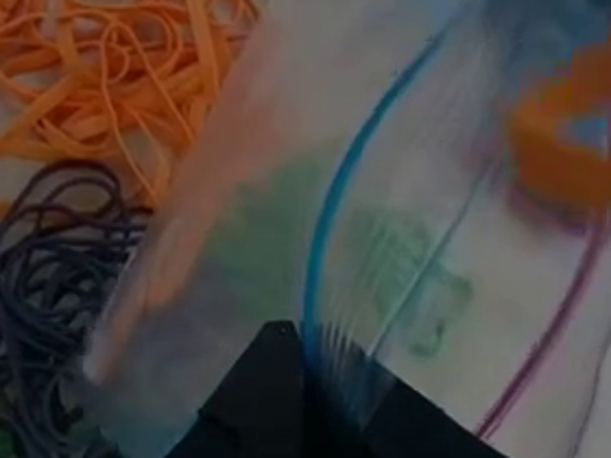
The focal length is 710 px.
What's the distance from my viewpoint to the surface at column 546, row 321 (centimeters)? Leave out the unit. 34.6
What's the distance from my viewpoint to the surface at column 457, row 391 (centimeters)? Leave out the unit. 31.4
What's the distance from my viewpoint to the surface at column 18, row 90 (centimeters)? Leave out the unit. 25.1
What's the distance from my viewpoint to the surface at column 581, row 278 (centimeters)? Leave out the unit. 36.2
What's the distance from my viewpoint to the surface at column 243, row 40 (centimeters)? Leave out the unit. 30.3
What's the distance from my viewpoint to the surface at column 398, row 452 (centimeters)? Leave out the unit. 6.5
